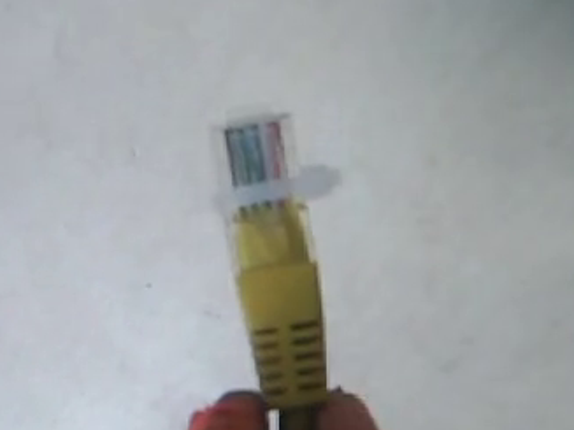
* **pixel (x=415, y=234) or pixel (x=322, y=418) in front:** pixel (x=322, y=418)
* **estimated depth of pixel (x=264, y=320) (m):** 0.107
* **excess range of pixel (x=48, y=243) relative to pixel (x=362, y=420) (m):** 0.093
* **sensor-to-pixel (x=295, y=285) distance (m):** 0.106
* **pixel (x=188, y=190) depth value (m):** 0.191
